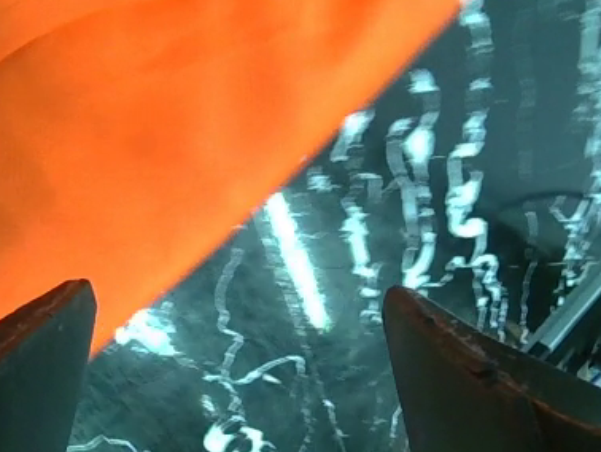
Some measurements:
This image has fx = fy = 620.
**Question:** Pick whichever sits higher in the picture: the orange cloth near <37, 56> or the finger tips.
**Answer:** The orange cloth near <37, 56> is higher in the picture.

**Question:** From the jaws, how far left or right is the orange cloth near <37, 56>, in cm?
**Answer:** From here, 4.9 centimeters left.

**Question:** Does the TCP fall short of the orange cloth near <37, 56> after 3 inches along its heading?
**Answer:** No.

